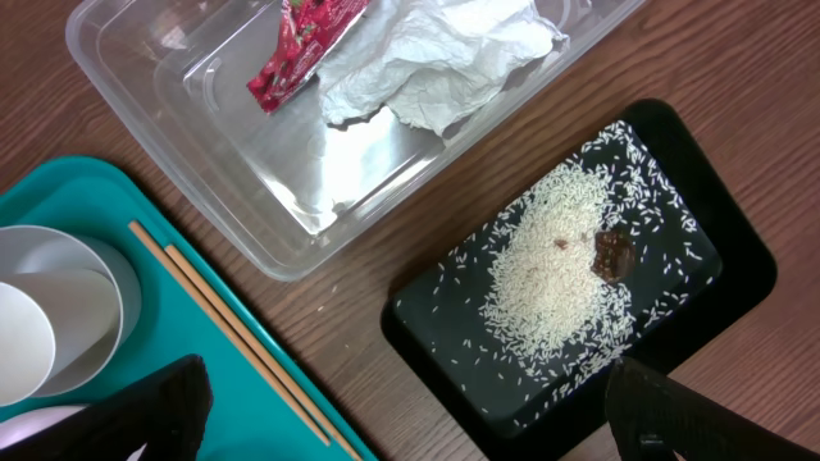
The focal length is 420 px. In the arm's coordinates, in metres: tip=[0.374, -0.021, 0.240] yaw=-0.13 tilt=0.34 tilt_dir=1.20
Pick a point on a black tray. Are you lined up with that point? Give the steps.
Black tray: pixel (738, 263)
Going straight down, the gripper lands at: (382, 241)
Error right in the image ≈ 0.300 m
Error up in the image ≈ -0.019 m
Image right, in the arm's axes = (cos(yaw), sin(yaw)) = (cos(-0.13), sin(-0.13)) = (0.992, -0.130)
Image up, in the arm's axes = (-sin(yaw), cos(yaw)) = (0.130, 0.992)
Move = error right × image right + error up × image up = 0.300 × (0.992, -0.130) + (-0.019) × (0.130, 0.992) = (0.295, -0.058) m
Target = tip + move = (0.374, -0.021) + (0.295, -0.058) = (0.669, -0.079) m
Distance to move = √(0.295² + (-0.058)²) = 0.301 m
Lined up (within 0.02 m)? 0.301 ≥ 0.02, so no
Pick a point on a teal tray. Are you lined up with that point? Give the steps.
Teal tray: pixel (78, 197)
Going straight down, the gripper lands at: (382, 241)
Error right in the image ≈ -0.236 m
Error up in the image ≈ 0.035 m
Image right, in the arm's axes = (cos(yaw), sin(yaw)) = (cos(-0.13), sin(-0.13)) = (0.992, -0.130)
Image up, in the arm's axes = (-sin(yaw), cos(yaw)) = (0.130, 0.992)
Move = error right × image right + error up × image up = -0.236 × (0.992, -0.130) + 0.035 × (0.130, 0.992) = (-0.230, 0.065) m
Target = tip + move = (0.374, -0.021) + (-0.230, 0.065) = (0.144, 0.044) m
Distance to move = √((-0.230)² + 0.065²) = 0.239 m
Lined up (within 0.02 m)? 0.239 ≥ 0.02, so no
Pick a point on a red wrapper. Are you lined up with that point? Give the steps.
Red wrapper: pixel (286, 74)
Going straight down, the gripper lands at: (382, 241)
Error right in the image ≈ -0.070 m
Error up in the image ≈ 0.123 m
Image right, in the arm's axes = (cos(yaw), sin(yaw)) = (cos(-0.13), sin(-0.13)) = (0.992, -0.130)
Image up, in the arm's axes = (-sin(yaw), cos(yaw)) = (0.130, 0.992)
Move = error right × image right + error up × image up = -0.070 × (0.992, -0.130) + 0.123 × (0.130, 0.992) = (-0.053, 0.131) m
Target = tip + move = (0.374, -0.021) + (-0.053, 0.131) = (0.321, 0.110) m
Distance to move = √((-0.053)² + 0.131²) = 0.141 m
Lined up (within 0.02 m)? 0.141 ≥ 0.02, so no
